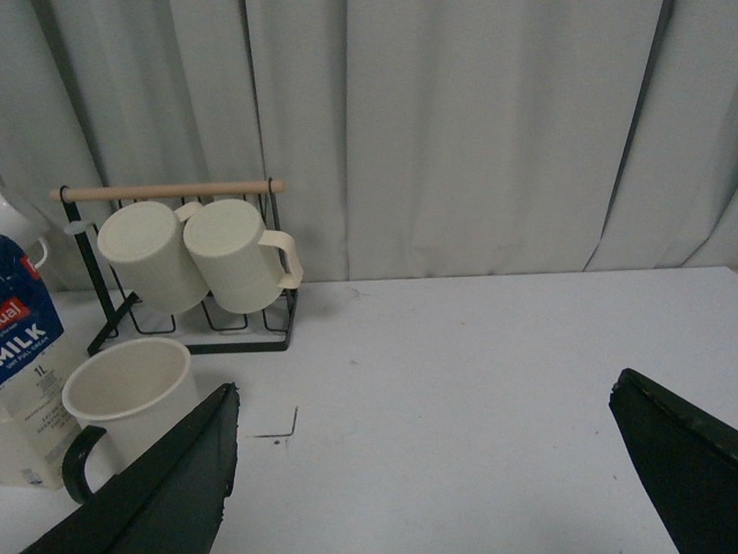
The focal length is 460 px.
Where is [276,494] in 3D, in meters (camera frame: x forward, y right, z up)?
(0.369, -0.075, -0.171)

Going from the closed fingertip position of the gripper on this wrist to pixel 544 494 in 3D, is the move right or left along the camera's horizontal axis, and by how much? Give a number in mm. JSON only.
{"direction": "right", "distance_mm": 131}

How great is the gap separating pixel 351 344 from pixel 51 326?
290 mm

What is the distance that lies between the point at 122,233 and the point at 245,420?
21.0 cm

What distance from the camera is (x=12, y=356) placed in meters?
0.321

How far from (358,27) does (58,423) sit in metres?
0.442

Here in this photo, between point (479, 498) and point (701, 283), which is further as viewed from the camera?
point (701, 283)

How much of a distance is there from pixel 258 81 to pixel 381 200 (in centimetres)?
19.0

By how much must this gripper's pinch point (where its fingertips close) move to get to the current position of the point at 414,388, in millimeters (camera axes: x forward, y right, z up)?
(367, 38, -85)

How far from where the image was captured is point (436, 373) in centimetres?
48.6

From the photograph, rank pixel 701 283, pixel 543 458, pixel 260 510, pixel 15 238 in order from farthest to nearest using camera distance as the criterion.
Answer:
1. pixel 701 283
2. pixel 15 238
3. pixel 543 458
4. pixel 260 510

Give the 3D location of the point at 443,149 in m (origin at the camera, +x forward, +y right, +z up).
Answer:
(0.530, 0.085, 0.154)

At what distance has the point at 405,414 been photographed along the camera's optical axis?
43.8 centimetres

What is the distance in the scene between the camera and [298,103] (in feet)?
1.620

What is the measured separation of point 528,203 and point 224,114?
1.236 feet

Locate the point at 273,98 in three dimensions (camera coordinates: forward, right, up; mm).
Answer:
(488, -102, 196)

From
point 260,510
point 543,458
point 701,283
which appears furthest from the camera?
point 701,283

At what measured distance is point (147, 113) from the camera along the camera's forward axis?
0.497 m

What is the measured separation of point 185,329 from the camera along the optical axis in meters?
0.546

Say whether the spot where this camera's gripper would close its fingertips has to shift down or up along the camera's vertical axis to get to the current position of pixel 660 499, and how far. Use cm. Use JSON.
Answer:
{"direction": "down", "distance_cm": 1.9}

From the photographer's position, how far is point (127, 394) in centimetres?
40.2

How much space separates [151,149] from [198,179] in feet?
0.198

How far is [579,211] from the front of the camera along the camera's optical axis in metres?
0.584

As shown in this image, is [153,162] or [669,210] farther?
[669,210]

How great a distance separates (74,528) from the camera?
62 millimetres

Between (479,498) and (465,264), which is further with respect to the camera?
(465,264)

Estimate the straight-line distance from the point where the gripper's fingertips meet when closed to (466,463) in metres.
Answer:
0.326
